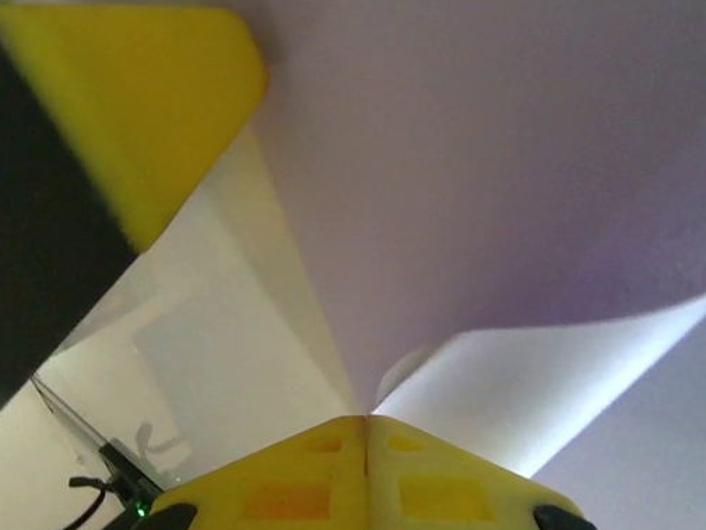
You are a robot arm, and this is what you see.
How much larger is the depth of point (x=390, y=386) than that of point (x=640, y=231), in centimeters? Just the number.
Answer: 5.9
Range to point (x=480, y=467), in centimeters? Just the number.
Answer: 7.3
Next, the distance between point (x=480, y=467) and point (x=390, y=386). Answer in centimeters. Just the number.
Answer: 5.7
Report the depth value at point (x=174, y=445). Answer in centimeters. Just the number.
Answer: 31.7
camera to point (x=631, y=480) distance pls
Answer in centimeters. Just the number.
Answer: 9.3
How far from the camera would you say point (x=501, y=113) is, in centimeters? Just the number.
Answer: 7.6
